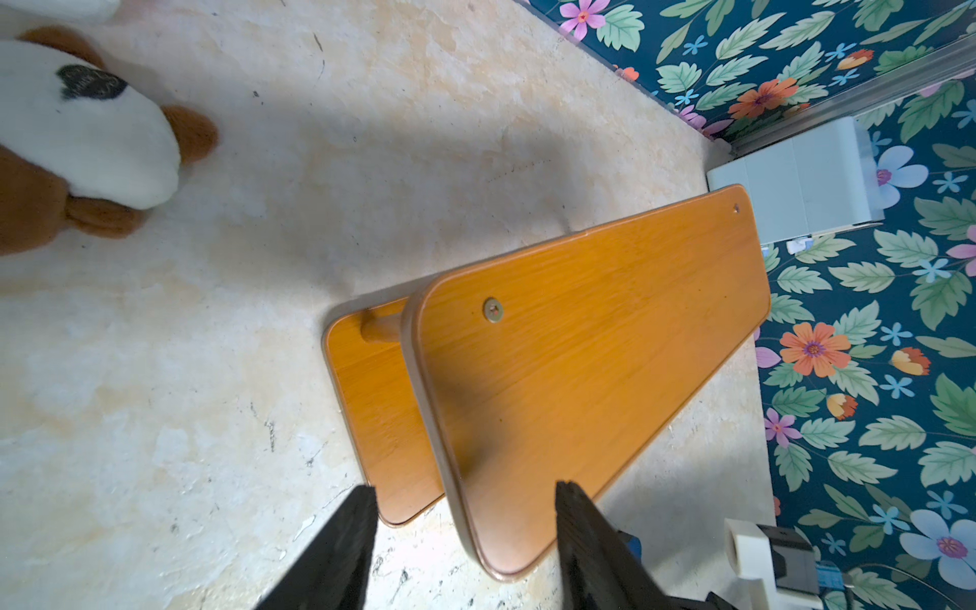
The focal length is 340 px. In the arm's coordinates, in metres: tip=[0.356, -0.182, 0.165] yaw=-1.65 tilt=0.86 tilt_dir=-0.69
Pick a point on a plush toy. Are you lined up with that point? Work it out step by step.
Plush toy: at (80, 131)
Going straight down, the gripper lands at: (463, 494)
Gap right in the picture ≈ -0.125 m
Gap up in the picture ≈ 0.129 m
Picture right, in the arm's axes = (cos(yaw), sin(yaw)) = (cos(-1.65), sin(-1.65)) = (-0.079, -0.997)
Picture up, in the arm's axes = (-sin(yaw), cos(yaw)) = (0.997, -0.079)
Move = gap right * picture right + gap up * picture up = -0.125 * (-0.079, -0.997) + 0.129 * (0.997, -0.079) = (0.138, 0.114) m
New position = tip + move = (0.356, -0.182) + (0.138, 0.114) = (0.494, -0.068) m
Length of the move = sqrt(0.138^2 + 0.114^2) = 0.179 m
Lined up (within 0.02 m)? 0.179 >= 0.02, so no
